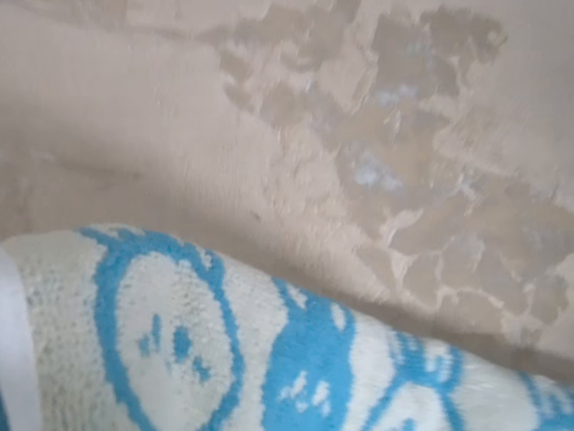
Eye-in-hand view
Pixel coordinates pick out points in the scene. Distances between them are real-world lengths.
Operator: How far do you reckon the spot at pixel 289,268 is from the spot at pixel 559,198?
Robot: 12.0 centimeters
Operator: How far do you reckon the spot at pixel 354,233 is from the spot at pixel 456,379?
Robot: 5.9 centimeters
Operator: How far do you reckon the spot at pixel 518,65 is from the spot at pixel 33,188?
Robot: 21.3 centimeters
Operator: What's the camera's distance to the spot at pixel 289,268?
Robot: 19.4 centimeters
Operator: Which is at a greater distance from the camera, the spot at pixel 518,65 or the spot at pixel 339,115?
Robot: the spot at pixel 518,65
Operator: From the camera, how far is the spot at pixel 456,379?
Robot: 19.4 centimeters
Operator: please estimate depth for the spot at pixel 559,198
Robot: 24.5 centimeters
